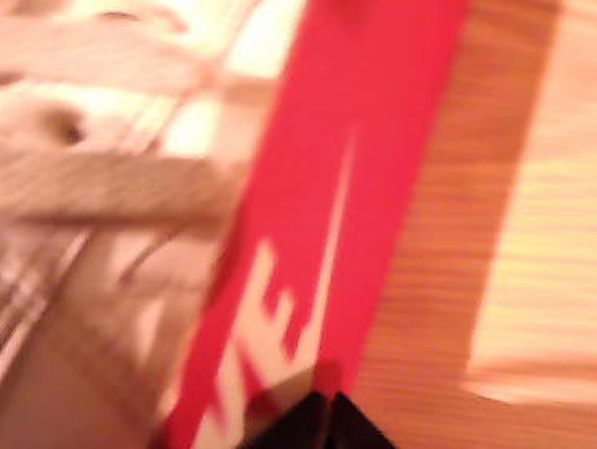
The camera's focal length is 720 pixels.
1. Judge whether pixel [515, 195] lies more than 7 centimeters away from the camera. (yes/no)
Yes
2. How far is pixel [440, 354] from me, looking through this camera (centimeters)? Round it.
16 centimeters
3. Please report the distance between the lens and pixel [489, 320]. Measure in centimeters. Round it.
16 centimeters
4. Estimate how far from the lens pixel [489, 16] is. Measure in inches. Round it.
7 inches
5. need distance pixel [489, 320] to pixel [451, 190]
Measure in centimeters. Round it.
3 centimeters
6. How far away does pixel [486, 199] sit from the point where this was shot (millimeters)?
169 millimeters
